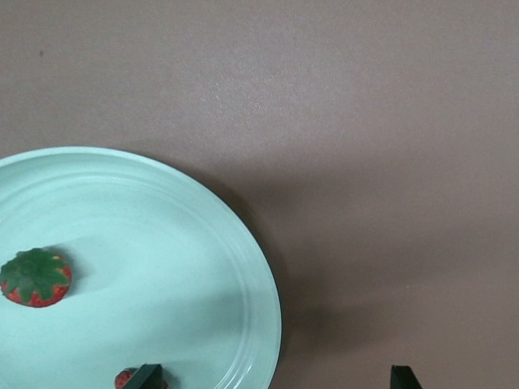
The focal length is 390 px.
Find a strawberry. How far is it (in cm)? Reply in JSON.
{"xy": [34, 280], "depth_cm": 19.7}
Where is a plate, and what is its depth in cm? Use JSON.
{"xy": [173, 288], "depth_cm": 22.6}
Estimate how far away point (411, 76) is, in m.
0.23
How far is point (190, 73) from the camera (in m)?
0.21
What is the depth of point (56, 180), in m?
0.20
